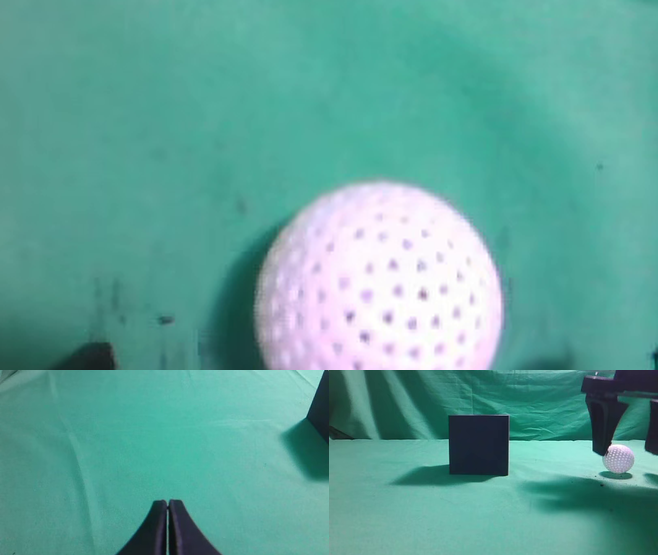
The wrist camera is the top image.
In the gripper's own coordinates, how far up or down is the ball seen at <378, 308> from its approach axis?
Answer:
0.6 cm up
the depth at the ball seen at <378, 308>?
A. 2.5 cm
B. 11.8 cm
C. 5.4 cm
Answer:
B
